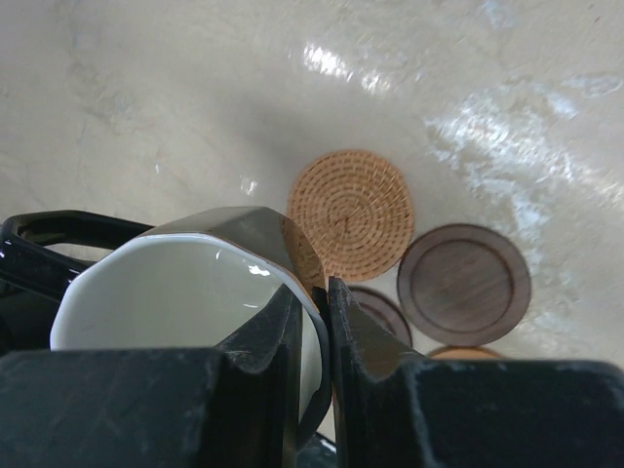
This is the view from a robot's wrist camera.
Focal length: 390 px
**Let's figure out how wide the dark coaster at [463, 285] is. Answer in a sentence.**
It measures about 9.0 centimeters.

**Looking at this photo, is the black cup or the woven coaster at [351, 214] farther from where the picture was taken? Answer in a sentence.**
The woven coaster is deeper.

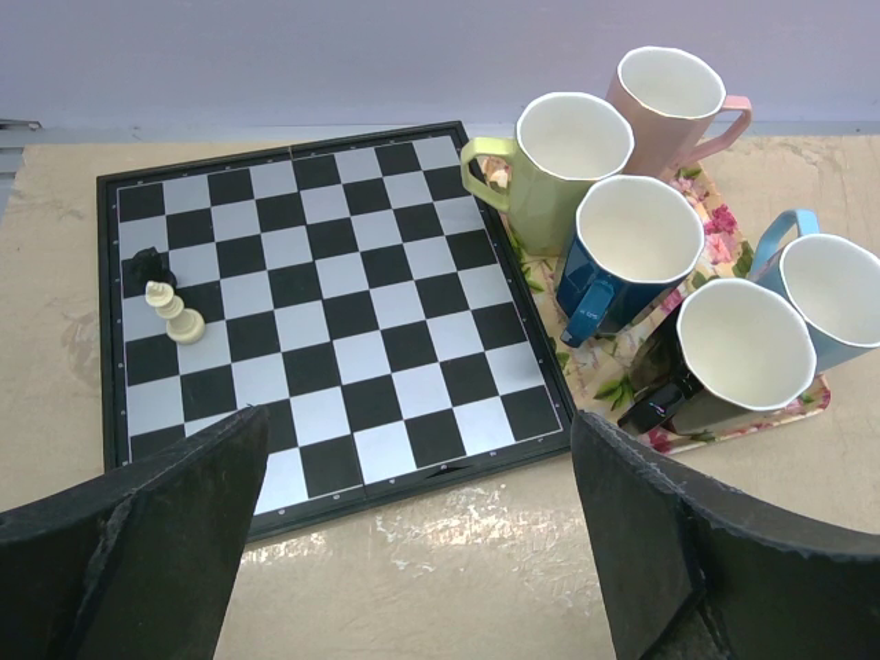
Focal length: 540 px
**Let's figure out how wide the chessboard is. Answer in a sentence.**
It measures about 31.4 centimeters.

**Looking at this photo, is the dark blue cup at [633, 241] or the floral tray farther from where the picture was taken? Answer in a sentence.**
The floral tray is deeper.

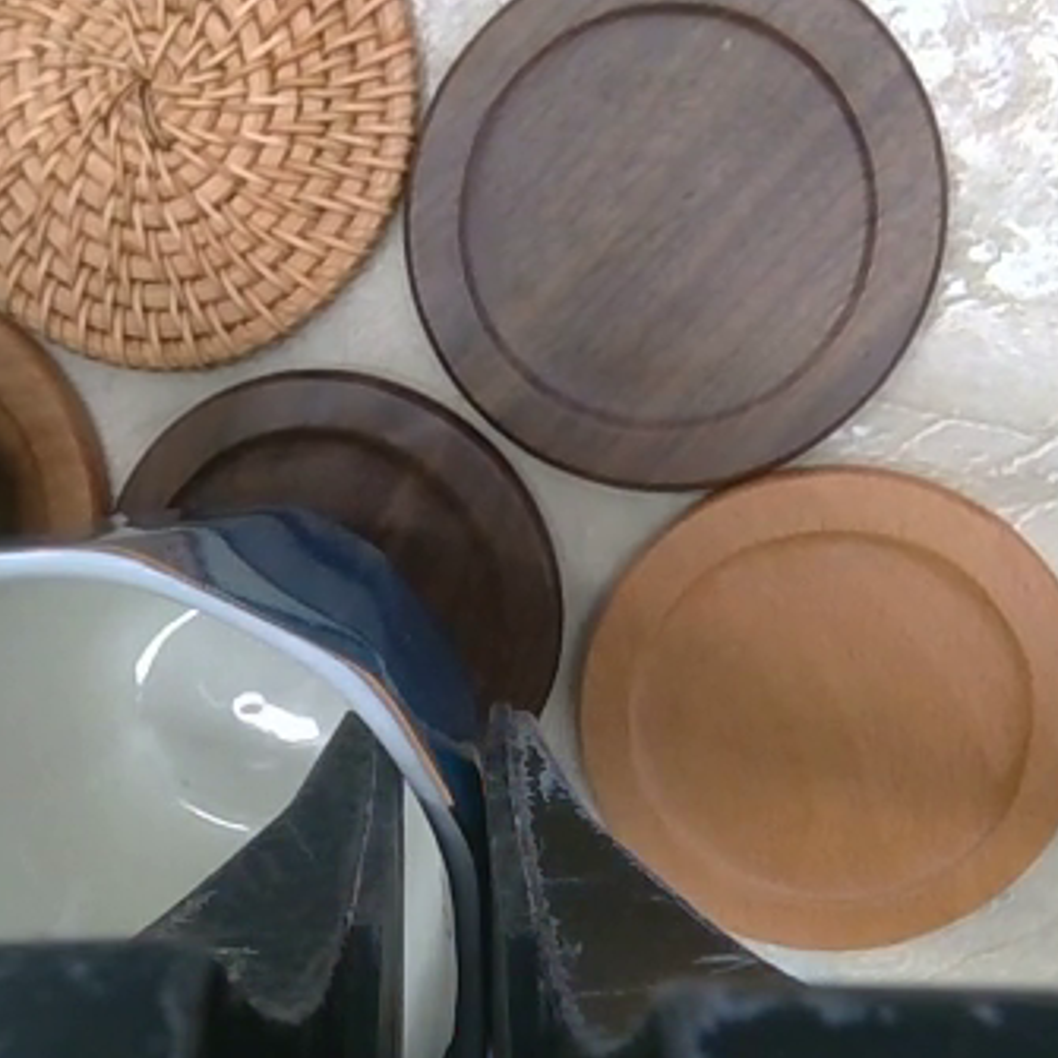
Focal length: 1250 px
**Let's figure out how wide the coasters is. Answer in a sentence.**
It measures about 9.0 centimeters.

